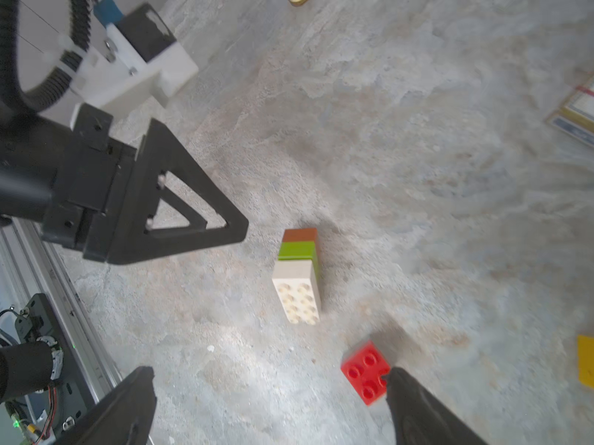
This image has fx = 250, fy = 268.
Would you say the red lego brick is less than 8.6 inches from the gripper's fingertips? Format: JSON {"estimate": true}
